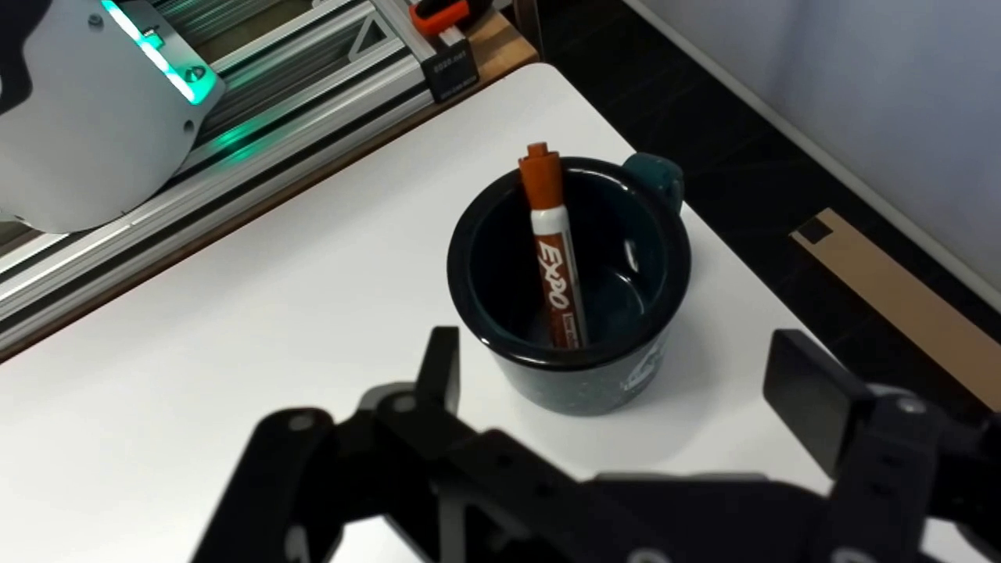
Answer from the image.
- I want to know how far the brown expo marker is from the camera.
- 25.1 centimetres
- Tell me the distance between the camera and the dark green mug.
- 28.5 centimetres
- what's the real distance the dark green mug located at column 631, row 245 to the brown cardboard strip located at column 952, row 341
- 101.3 centimetres
